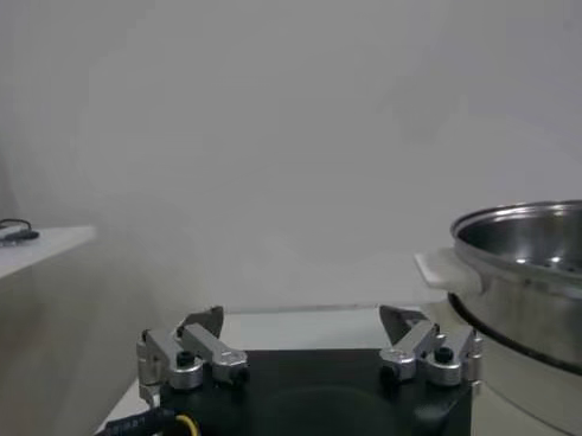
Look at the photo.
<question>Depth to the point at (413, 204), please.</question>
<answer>27.6 inches</answer>
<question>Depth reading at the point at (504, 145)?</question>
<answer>26.2 inches</answer>
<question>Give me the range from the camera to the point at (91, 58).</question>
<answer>28.1 inches</answer>
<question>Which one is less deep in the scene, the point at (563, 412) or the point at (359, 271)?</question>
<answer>The point at (563, 412)</answer>
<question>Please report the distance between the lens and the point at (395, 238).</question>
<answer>28.2 inches</answer>
